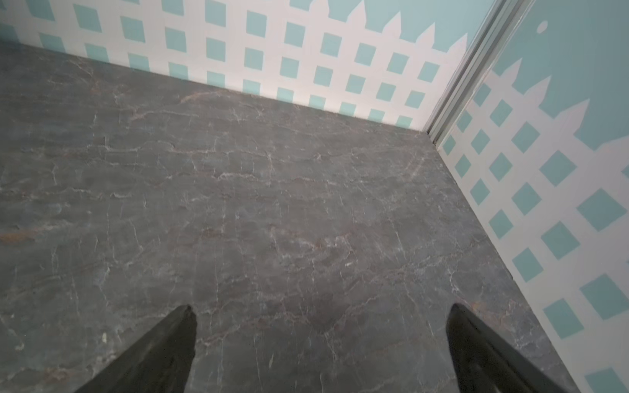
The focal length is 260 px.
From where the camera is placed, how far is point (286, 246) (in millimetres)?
249

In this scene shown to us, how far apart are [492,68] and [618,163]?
0.23 meters

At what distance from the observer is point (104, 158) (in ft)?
0.86

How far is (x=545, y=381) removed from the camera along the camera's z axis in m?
0.06

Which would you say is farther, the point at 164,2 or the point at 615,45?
the point at 164,2

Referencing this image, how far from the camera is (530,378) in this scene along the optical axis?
6.5cm

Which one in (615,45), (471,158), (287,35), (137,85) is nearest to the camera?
(615,45)

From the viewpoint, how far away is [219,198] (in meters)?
0.27

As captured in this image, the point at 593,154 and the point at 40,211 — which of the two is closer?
the point at 40,211

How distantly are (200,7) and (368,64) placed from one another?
0.27 m

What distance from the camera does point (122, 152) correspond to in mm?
275

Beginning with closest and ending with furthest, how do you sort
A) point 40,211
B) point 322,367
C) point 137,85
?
point 322,367, point 40,211, point 137,85

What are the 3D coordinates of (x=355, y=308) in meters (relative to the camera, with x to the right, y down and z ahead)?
(0.035, 0.088, 0.226)

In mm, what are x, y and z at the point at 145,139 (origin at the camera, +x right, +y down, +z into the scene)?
(-192, -62, 294)

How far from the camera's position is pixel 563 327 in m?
0.28

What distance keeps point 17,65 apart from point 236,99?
0.26 m

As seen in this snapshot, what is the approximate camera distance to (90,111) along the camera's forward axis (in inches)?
11.92

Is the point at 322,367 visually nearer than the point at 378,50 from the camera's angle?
Yes

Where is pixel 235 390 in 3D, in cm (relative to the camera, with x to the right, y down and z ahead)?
(-4.9, 11.4, 17.2)

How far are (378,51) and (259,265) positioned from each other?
0.37 m

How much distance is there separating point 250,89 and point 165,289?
0.35m

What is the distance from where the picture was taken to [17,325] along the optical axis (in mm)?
168

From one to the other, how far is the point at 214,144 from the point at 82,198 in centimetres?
13.3
